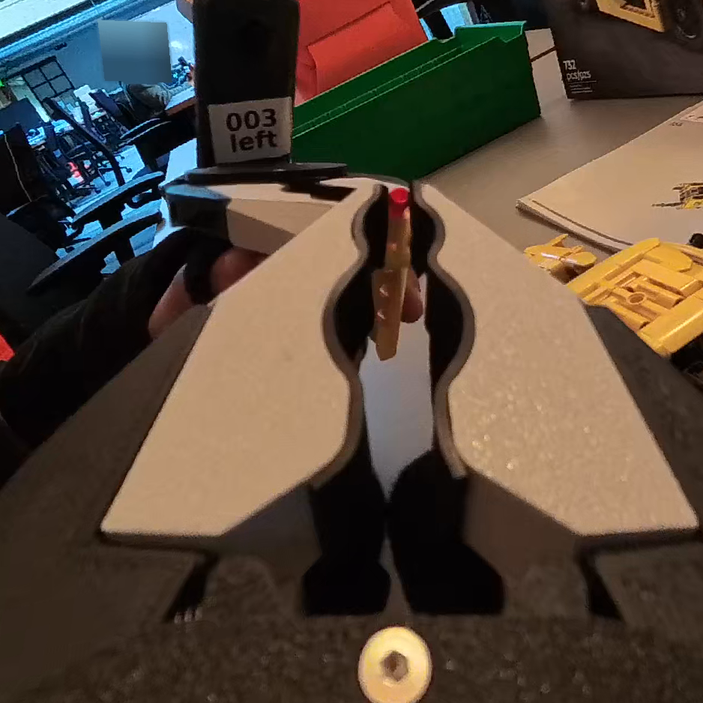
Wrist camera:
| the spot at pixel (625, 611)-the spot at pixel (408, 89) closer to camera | The spot at pixel (625, 611). |
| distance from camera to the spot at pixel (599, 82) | 56.5 centimetres. |
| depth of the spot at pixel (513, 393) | 8.0 centimetres. |
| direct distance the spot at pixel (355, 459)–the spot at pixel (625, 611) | 3.3 centimetres. |
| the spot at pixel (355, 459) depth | 7.8 centimetres. |
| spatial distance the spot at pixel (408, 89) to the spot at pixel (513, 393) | 57.1 centimetres. |
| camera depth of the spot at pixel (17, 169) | 326.8 centimetres. |
